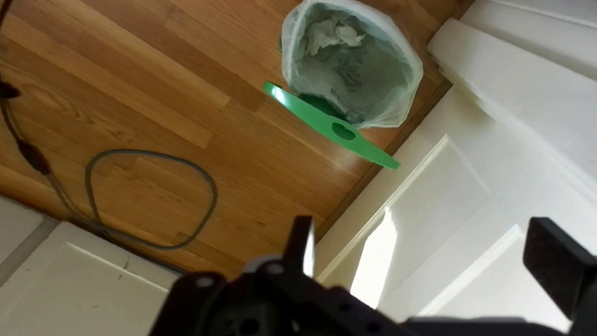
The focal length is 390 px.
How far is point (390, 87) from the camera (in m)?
0.869
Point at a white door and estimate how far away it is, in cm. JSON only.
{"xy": [448, 208], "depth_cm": 81.1}
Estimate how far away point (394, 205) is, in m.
1.027
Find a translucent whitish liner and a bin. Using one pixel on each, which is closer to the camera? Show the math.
Translucent whitish liner: pixel (381, 69), depth ~ 91.5 cm
Bin: pixel (409, 66), depth ~ 80.7 cm
Comparison: 80.7 < 91.5
Closer to the camera: bin
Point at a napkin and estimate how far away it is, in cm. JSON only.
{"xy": [333, 33], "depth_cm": 90.8}
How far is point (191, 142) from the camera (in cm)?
106.4
